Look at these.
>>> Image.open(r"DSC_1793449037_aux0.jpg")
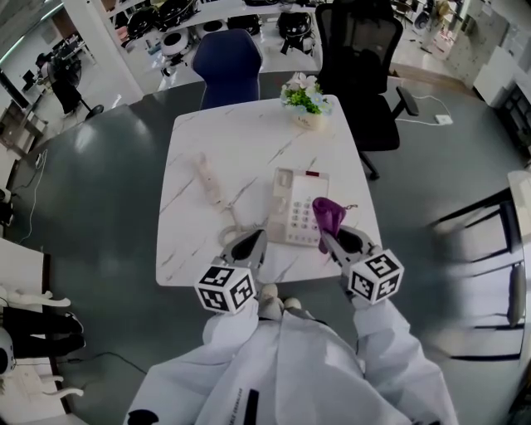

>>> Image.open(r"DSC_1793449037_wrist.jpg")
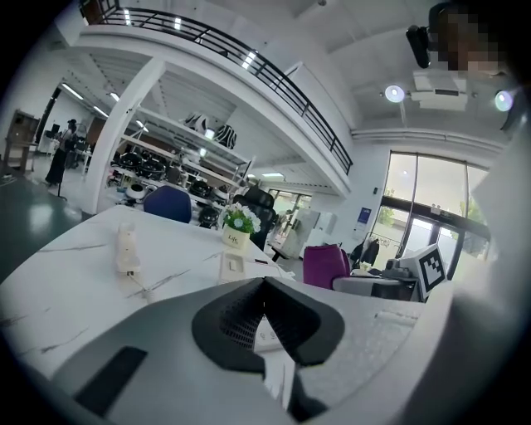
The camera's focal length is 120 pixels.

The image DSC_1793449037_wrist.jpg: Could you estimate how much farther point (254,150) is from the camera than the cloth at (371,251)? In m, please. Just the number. 1.1
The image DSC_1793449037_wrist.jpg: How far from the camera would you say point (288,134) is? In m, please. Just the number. 2.0
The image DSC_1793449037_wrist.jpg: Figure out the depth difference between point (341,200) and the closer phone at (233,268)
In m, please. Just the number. 3.3
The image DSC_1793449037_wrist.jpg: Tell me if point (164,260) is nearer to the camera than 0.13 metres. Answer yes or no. no
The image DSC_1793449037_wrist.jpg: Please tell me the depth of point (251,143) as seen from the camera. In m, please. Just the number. 3.3
